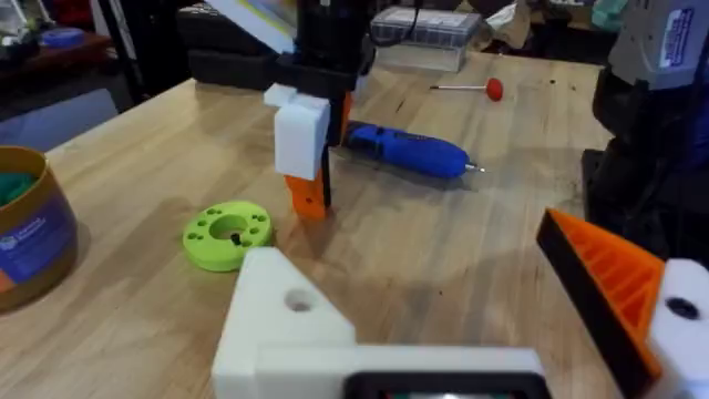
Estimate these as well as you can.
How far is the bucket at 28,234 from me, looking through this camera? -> 32.9 centimeters.
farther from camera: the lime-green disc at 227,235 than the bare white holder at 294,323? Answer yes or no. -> Yes.
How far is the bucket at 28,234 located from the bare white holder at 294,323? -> 32.2 centimeters.
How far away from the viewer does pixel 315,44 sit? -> 31.3 centimeters.
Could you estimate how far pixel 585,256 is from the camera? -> 16.7 centimeters.
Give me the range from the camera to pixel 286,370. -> 10.9 centimeters.
